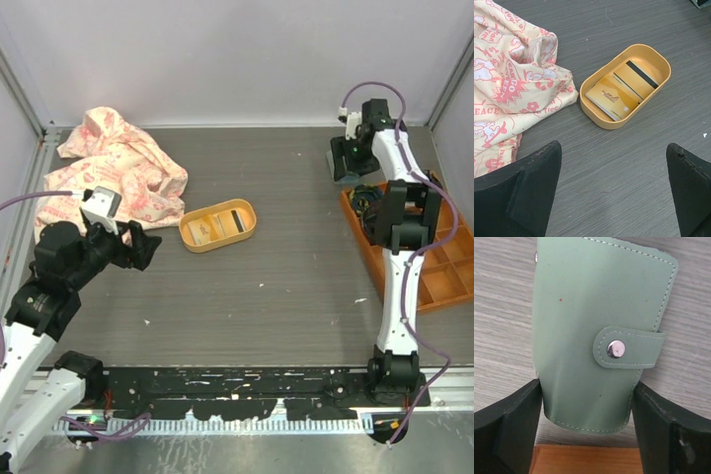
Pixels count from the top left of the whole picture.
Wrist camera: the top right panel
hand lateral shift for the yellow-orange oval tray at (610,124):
left by 0.9 centimetres
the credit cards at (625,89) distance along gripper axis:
23.1 centimetres
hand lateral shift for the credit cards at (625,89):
right by 2.0 centimetres
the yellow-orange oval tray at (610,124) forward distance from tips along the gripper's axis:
14.6 centimetres
